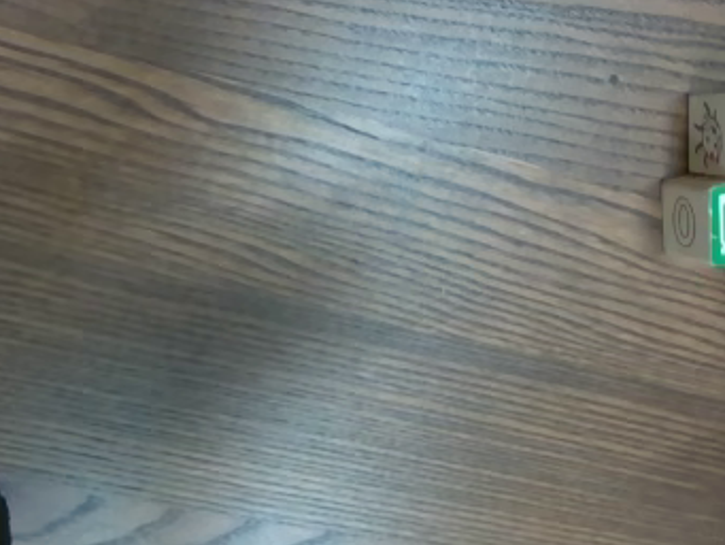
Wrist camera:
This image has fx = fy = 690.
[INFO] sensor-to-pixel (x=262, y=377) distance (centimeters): 27
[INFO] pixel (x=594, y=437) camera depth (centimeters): 30
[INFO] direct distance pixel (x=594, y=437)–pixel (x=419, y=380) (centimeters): 8
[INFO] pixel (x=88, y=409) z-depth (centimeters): 26
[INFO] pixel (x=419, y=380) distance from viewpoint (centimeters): 28
